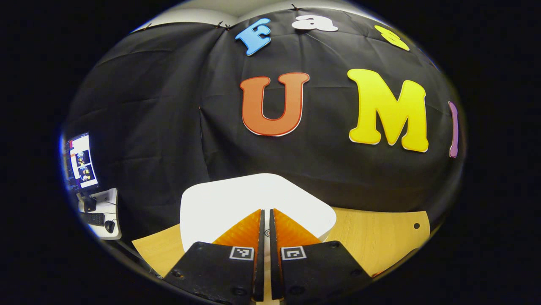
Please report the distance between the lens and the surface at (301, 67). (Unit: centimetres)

40.7

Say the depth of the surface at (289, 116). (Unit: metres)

0.477

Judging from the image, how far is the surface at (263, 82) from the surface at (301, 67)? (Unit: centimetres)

17.5

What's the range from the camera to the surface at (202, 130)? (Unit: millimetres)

689

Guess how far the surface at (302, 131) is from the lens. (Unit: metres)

0.467

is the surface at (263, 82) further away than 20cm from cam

yes

